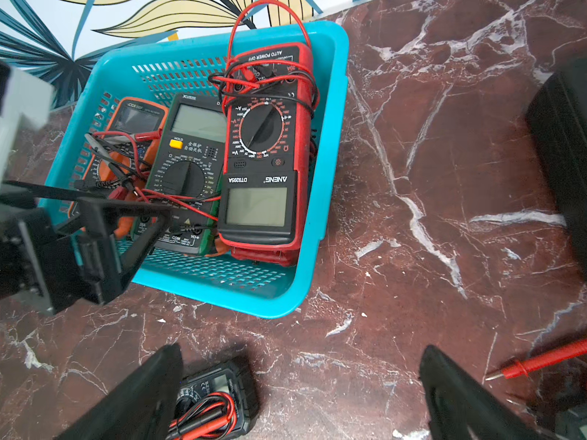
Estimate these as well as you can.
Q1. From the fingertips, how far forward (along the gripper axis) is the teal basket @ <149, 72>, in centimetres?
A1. approx. 32.4 centimetres

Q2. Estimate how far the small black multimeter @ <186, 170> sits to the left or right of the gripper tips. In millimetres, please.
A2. 120 millimetres to the left

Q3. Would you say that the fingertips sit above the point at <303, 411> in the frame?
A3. yes

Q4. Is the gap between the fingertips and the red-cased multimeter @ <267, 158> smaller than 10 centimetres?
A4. no

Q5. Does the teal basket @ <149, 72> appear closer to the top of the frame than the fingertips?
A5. yes

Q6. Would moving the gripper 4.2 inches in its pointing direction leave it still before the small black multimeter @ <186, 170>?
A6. yes

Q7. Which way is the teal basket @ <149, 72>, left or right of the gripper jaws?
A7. left

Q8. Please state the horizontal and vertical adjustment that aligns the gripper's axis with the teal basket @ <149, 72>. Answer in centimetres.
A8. 20.6 centimetres to the left; 10.2 centimetres up

